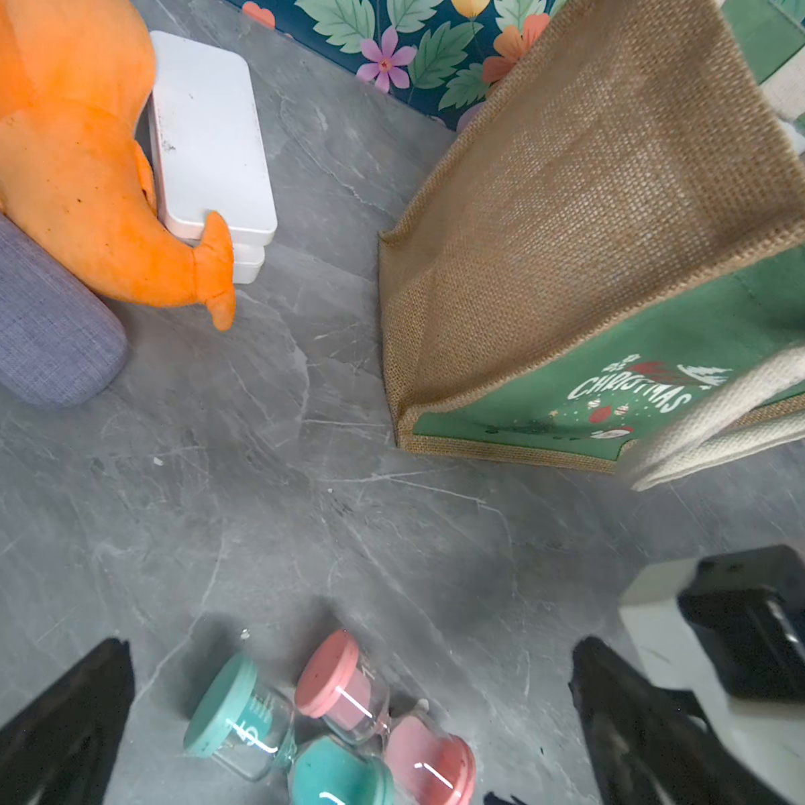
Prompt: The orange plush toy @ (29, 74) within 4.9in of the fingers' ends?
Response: no

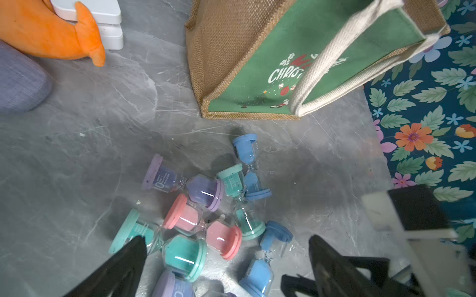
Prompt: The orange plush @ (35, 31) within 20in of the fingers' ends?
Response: yes

